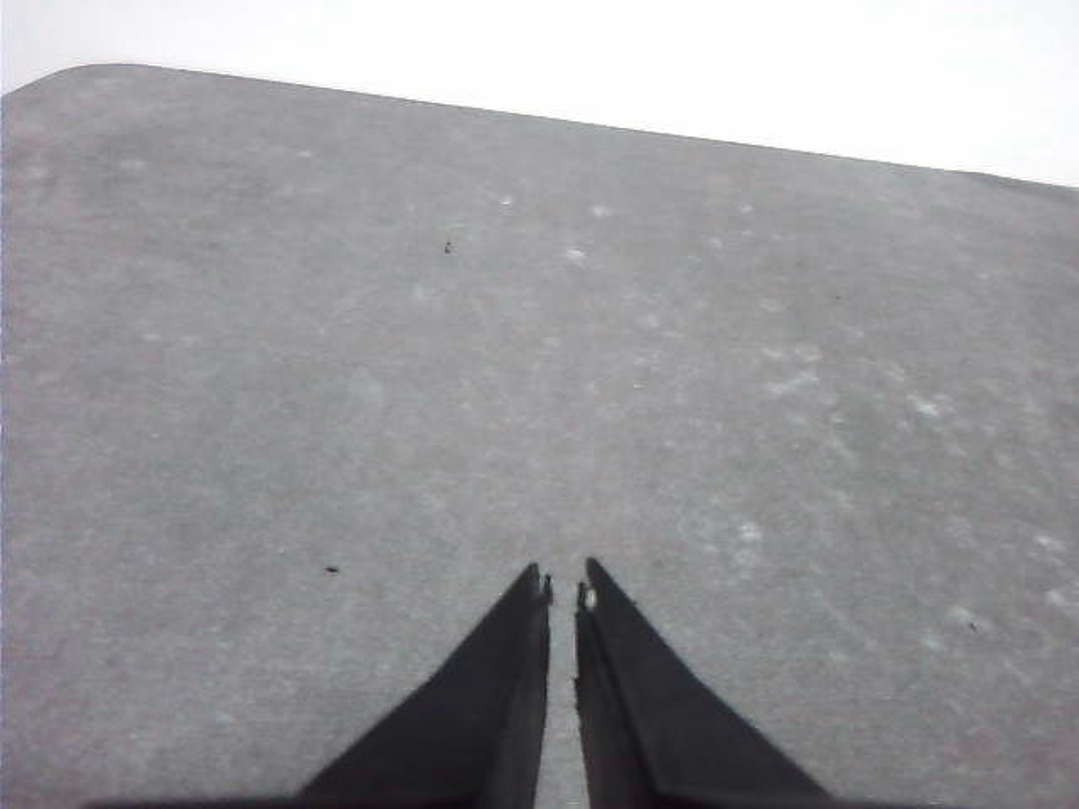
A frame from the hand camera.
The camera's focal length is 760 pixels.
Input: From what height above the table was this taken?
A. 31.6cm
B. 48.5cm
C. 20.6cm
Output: C
